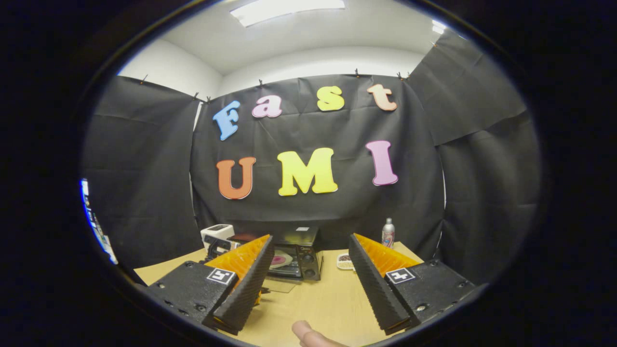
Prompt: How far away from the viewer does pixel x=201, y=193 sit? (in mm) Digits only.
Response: 967

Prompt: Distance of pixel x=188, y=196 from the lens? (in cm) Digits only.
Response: 91.9

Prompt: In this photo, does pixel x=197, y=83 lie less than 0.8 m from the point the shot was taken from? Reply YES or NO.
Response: NO.

